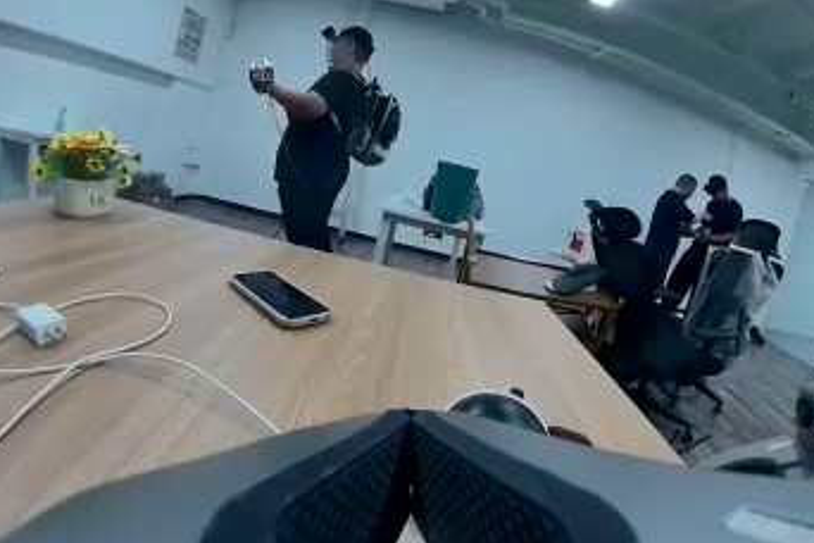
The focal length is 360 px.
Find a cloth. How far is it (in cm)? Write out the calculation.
Position in the image: (310, 151)
Opposite edges: (305, 184), (339, 73)
Apparent size = √((339 − 305)² + (184 − 73)²) = 116 px
Actual size ≈ 59.9 cm
Depth = focal length × actual size ÷ apparent size = 360 × 59.9 ÷ 116 = 185.9 cm
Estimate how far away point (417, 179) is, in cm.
406.2
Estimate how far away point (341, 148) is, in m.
1.802
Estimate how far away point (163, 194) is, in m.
3.390
